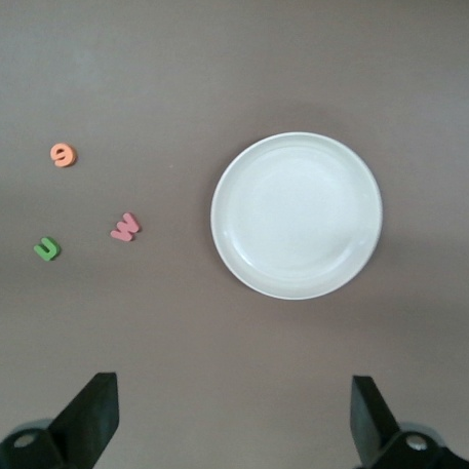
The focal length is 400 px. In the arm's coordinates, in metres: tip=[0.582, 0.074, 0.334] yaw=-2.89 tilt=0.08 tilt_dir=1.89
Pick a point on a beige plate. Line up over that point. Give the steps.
Beige plate: at (297, 216)
Going straight down, the gripper lands at: (251, 236)
Gap right in the picture ≈ 0.056 m
Gap up in the picture ≈ 0.024 m
Picture right, in the arm's axes = (cos(yaw), sin(yaw)) = (cos(-2.89), sin(-2.89)) = (-0.969, -0.249)
Picture up, in the arm's axes = (-sin(yaw), cos(yaw)) = (0.249, -0.969)
Move = gap right × picture right + gap up × picture up = 0.056 × (-0.969, -0.249) + 0.024 × (0.249, -0.969) = (-0.048, -0.037) m
Goal = tip + move = (0.582, 0.074) + (-0.048, -0.037) = (0.534, 0.037) m
Distance to move = √((-0.048)² + (-0.037)²) = 0.061 m
Lined up before moving (within 0.02 m)? 0.061 ≥ 0.02, so no
